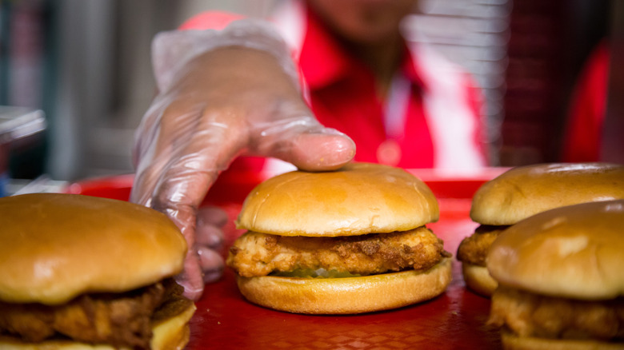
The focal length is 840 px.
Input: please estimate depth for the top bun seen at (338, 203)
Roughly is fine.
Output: Estimated at 42 cm.
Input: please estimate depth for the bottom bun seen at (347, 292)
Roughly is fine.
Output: Estimated at 42 cm.
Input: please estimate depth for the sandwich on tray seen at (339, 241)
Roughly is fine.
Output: Estimated at 43 cm.
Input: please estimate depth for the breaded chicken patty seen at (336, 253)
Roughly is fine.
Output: Estimated at 43 cm.
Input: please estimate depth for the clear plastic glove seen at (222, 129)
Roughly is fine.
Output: Estimated at 47 cm.
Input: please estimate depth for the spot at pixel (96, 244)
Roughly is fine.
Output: Estimated at 35 cm.
